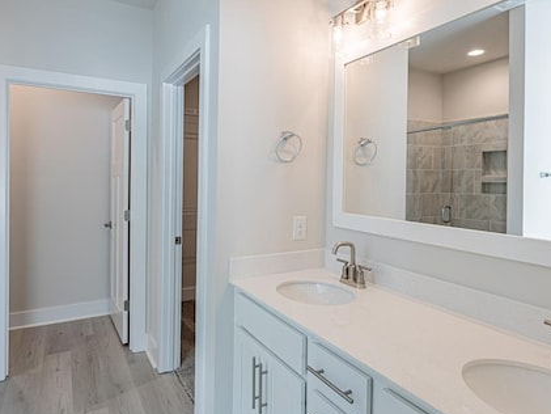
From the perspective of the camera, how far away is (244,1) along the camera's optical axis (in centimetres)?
171

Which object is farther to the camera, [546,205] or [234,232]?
[234,232]

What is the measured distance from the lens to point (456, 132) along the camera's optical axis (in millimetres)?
1422

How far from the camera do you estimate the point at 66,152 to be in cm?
357

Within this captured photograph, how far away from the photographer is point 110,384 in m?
2.59

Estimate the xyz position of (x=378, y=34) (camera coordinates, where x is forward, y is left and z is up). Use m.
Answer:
(1.67, -0.47, 0.78)

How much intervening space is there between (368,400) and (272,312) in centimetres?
51

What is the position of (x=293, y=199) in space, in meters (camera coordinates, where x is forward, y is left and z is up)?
(1.93, -0.10, 0.04)

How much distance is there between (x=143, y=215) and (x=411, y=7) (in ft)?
7.53

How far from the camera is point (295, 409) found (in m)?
1.34

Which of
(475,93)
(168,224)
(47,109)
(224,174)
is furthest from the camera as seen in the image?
(47,109)

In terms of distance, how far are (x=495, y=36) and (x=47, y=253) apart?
3.77m

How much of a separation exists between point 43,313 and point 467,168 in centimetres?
370

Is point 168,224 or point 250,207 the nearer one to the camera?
point 250,207

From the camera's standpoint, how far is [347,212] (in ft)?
6.23

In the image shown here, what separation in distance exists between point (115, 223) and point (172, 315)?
1.18 m

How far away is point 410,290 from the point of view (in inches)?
61.4

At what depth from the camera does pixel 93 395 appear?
2466 millimetres

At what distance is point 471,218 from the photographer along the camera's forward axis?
1.34 m

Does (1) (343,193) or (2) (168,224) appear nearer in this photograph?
(1) (343,193)

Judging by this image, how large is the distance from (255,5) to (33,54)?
178cm

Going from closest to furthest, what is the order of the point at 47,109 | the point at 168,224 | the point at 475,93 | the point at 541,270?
the point at 541,270 → the point at 475,93 → the point at 168,224 → the point at 47,109

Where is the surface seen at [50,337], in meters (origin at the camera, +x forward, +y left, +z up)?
(3.29, 1.86, -1.07)
